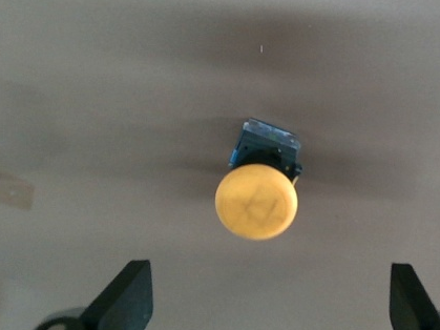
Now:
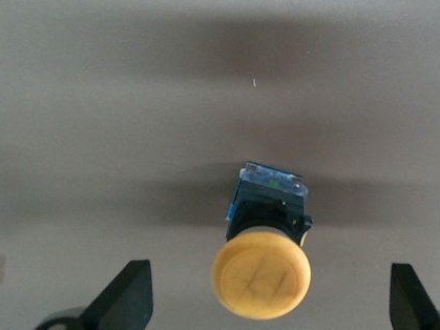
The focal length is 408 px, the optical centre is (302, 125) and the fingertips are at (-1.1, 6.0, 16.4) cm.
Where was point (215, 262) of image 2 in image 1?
[220, 186]
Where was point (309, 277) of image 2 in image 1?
[296, 206]
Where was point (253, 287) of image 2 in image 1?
[249, 210]
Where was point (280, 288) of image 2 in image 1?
[272, 213]
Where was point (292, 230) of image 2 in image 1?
[285, 172]
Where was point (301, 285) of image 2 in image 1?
[289, 211]
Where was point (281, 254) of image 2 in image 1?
[274, 184]
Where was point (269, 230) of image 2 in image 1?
[265, 166]
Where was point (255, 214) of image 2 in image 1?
[254, 157]
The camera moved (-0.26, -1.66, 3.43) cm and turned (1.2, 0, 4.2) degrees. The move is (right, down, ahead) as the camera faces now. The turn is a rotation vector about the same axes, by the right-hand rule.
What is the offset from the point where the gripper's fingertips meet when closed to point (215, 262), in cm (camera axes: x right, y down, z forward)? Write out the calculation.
Match in image 1: (220, 186)
Lens distortion: small
Corrected for the turn = (220, 186) rotated by (-1.2, 0, -4.2) degrees = (225, 201)
Parallax in y = 201 - 262 = -61 px
Pixels from centre = 201 - 125 = 76 px
Depth = (focal length × move down - pixels from centre × move ahead) / parallax = (408 × (-1.66) - 76 × 3.43) / (-61) = (-677.28 - 260.68) / (-61) = -937.96 / (-61) = 15.4 cm
Right of the camera = (x - centre x) × depth / focal length = (215 - 302) × 15.4 / 408 = -3.3 cm
Down from the camera = (y - centre y) × depth / focal length = (262 - 125) × 15.4 / 408 = 5.2 cm
From the fingertips = (right, down, depth) - fingertips = (-3.3, 5.2, 15.4) - (-1.1, 6.0, 16.4) = (-2.2, -0.8, -1.0) cm
Would the fingertips close on that exact spot? maybe
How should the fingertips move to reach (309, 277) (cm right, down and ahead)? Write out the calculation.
Match in image 1: (296, 206)
Lens distortion: small
Corrected for the turn = (296, 206) rotated by (-1.2, 0, -4.2) degrees = (302, 215)
Parallax in y = 215 - 277 = -62 px
Pixels from centre = 215 - 125 = 90 px
Depth = (focal length × move down - pixels from centre × move ahead) / parallax = (408 × (-1.66) - 90 × 3.43) / (-62) = (-677.28 - 308.7) / (-62) = -985.98 / (-62) = 15.9 cm
Right of the camera = (x - centre x) × depth / focal length = (309 - 302) × 15.9 / 408 = 0.3 cm
Down from the camera = (y - centre y) × depth / focal length = (277 - 125) × 15.9 / 408 = 5.9 cm
From the fingertips = (right, down, depth) - fingertips = (0.3, 5.9, 15.9) - (-1.1, 6.0, 16.4) = (1.4, -0.1, -0.5) cm
Would the fingertips close on that exact spot? yes
